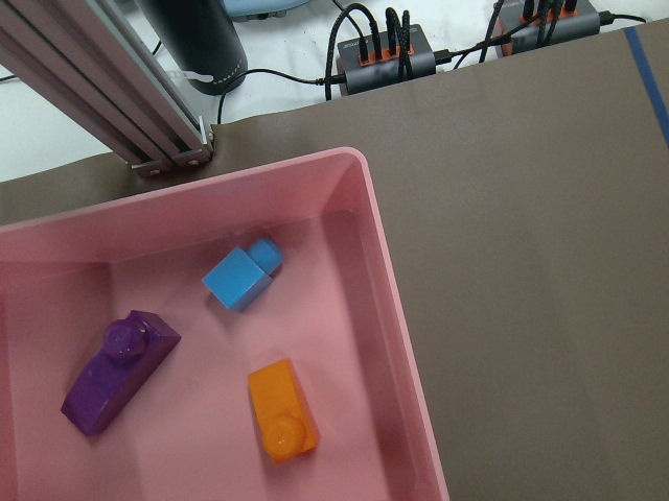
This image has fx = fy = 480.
**what is the distance from camera to the point at (45, 199) minus the distance to the aluminium post at (105, 84)
Round it.**
0.13 m behind.

**What's the camera's distance to the point at (26, 100)? Round it.**
0.57 m.

**camera to the point at (423, 85) distance pls
Round it.**
Estimated at 0.42 m.

